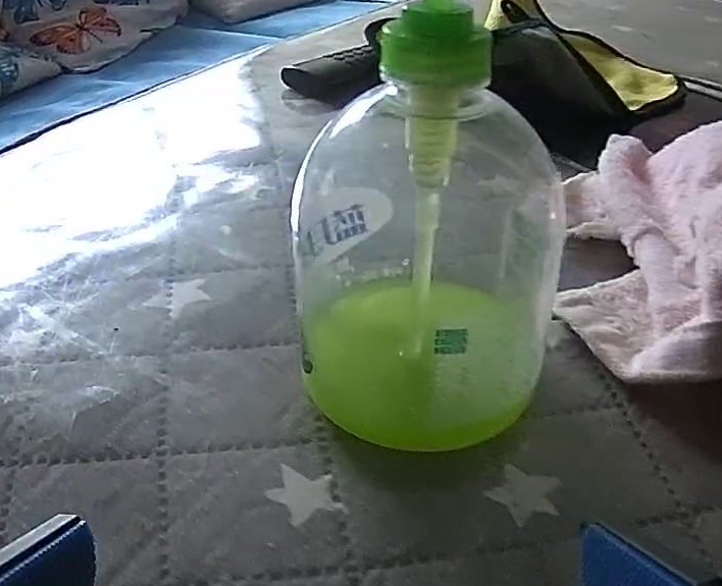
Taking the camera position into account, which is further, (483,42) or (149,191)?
(149,191)

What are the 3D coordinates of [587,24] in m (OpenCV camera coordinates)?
(0.249, -0.296, 0.773)

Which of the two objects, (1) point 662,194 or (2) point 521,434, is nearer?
(2) point 521,434

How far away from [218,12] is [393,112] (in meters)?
2.038

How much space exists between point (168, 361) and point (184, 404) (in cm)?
2.7

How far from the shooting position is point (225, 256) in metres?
0.361

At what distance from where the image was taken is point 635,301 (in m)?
0.323

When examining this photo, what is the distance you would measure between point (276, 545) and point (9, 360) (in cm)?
15.0

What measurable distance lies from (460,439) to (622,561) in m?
0.132

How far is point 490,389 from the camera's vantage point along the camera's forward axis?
240 mm

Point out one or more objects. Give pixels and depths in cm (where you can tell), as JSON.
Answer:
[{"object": "clear pump bottle", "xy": [423, 255]}, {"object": "sofa", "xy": [107, 77], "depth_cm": 163.1}]

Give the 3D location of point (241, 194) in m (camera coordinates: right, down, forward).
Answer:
(-0.066, -0.055, 0.416)

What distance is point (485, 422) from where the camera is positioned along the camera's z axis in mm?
248

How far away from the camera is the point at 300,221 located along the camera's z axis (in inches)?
9.34

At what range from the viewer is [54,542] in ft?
0.385

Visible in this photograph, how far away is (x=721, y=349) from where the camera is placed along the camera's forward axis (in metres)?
0.250

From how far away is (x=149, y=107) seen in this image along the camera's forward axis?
1.759 feet

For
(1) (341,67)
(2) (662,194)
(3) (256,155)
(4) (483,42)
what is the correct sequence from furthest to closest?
1. (1) (341,67)
2. (3) (256,155)
3. (2) (662,194)
4. (4) (483,42)
